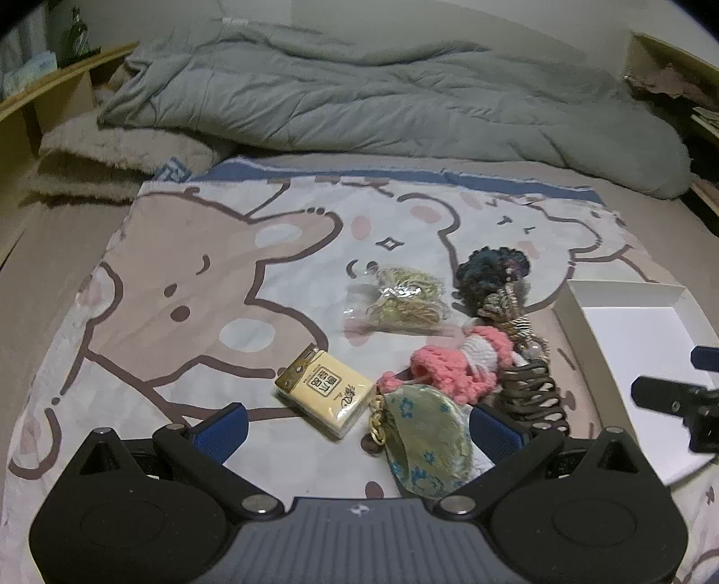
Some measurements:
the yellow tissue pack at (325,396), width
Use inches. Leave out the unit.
3.0
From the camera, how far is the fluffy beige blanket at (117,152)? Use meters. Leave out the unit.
0.450
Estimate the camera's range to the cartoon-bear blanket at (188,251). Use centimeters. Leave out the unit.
42.0
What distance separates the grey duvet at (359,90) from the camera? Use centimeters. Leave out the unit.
62.6
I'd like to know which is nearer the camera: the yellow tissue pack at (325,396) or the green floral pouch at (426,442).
green floral pouch
